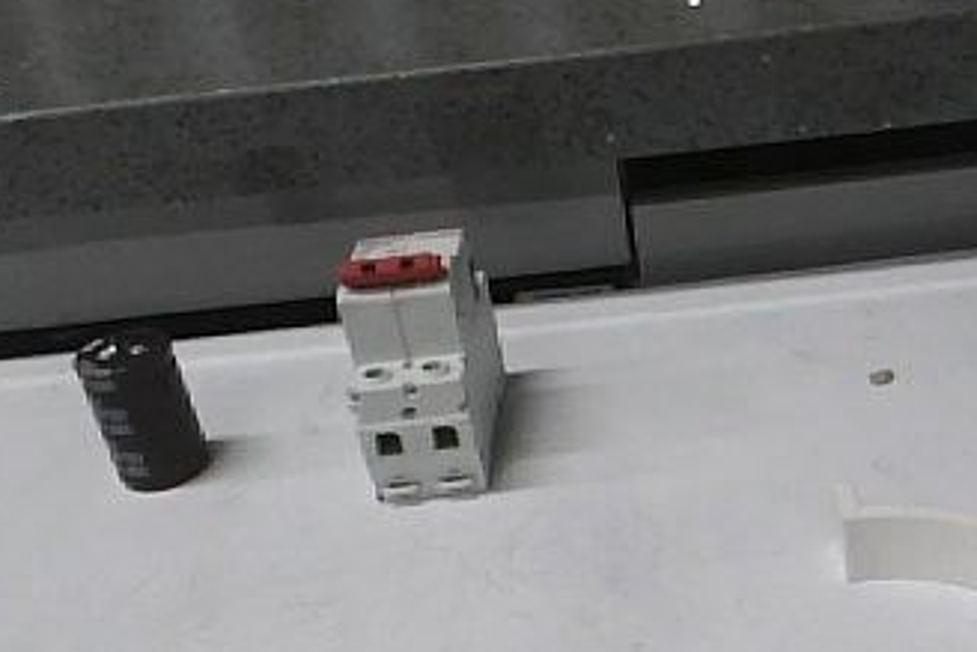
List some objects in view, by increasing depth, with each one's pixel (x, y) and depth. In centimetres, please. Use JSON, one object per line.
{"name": "white circuit breaker", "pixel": [415, 314], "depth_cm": 44.5}
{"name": "black cylinder", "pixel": [132, 382], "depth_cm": 46.4}

